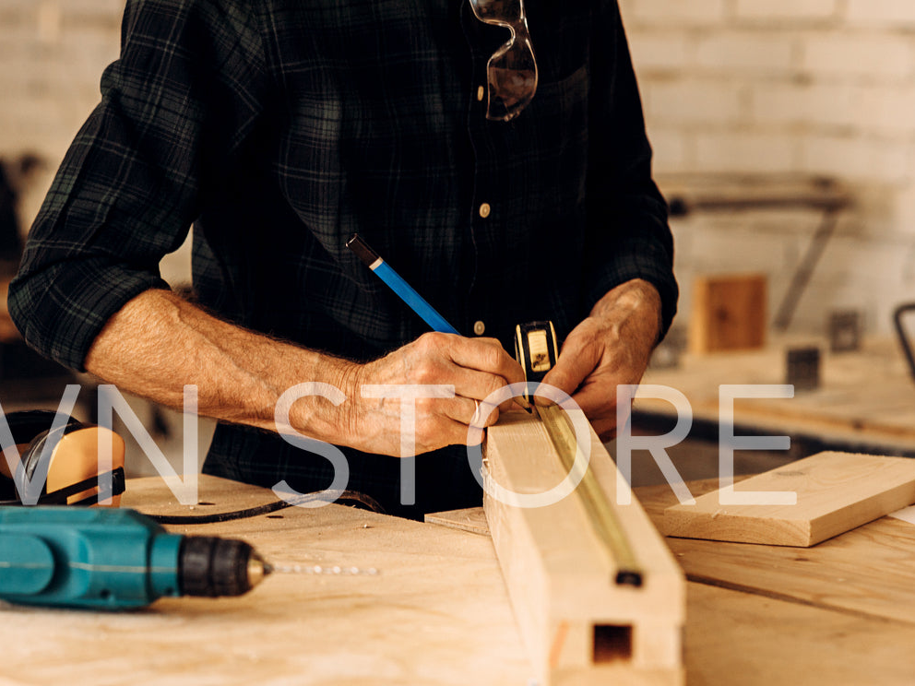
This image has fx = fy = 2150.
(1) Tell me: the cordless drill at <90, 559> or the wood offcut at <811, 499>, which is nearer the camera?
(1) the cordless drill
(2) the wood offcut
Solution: 1
